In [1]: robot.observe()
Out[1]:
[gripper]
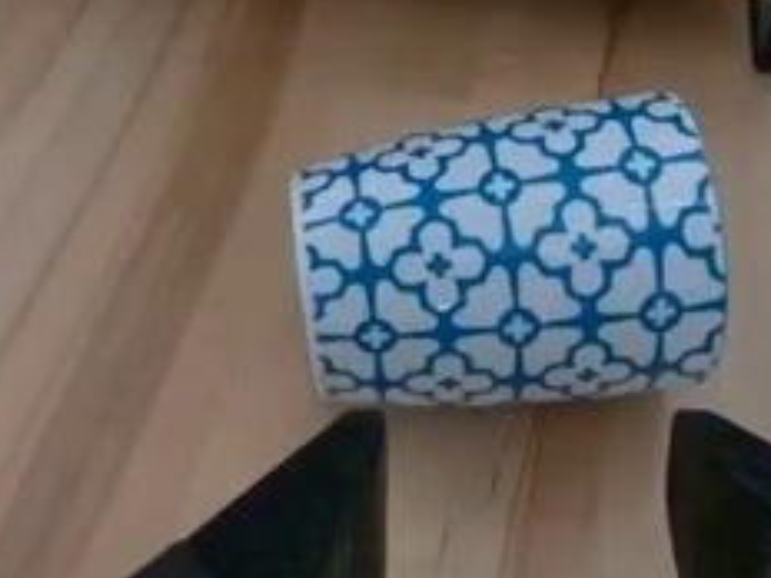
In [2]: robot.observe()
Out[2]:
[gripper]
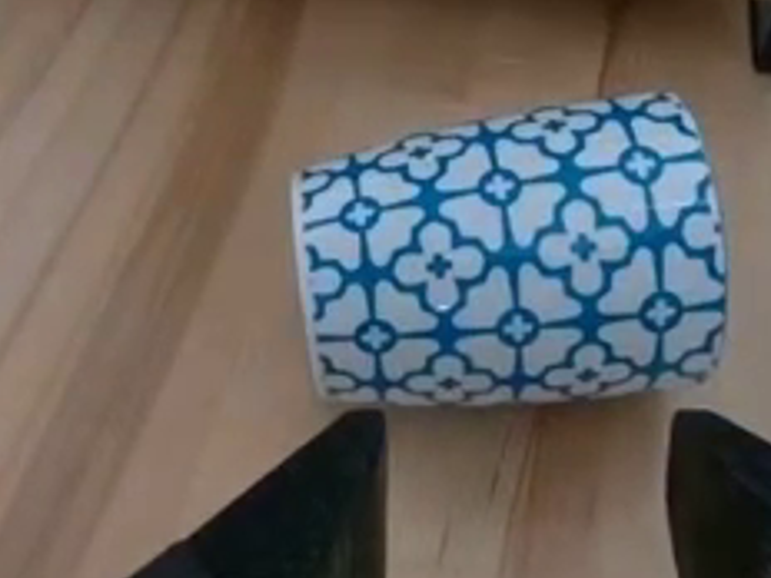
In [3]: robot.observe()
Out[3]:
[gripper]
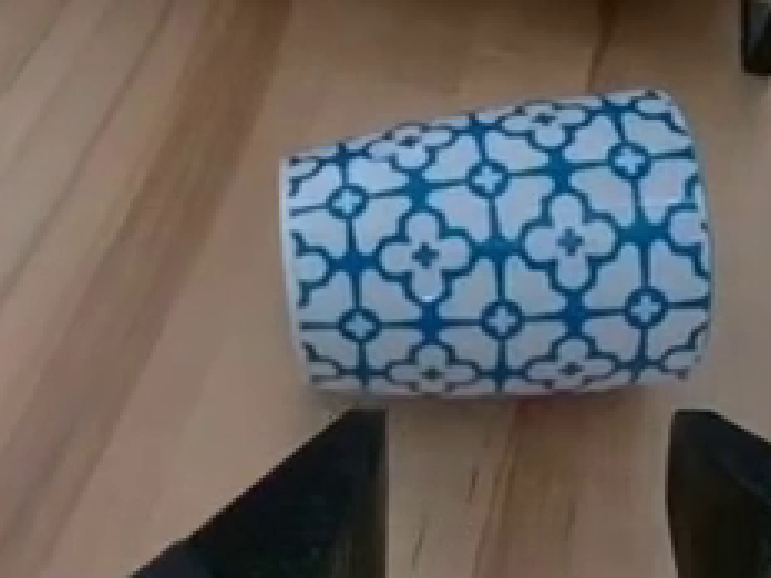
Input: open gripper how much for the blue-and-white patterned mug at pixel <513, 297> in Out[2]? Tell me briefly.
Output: About 7.5 centimetres, judging by the image.
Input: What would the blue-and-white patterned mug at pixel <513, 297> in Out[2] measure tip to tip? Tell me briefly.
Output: I'd say 10.5 centimetres.
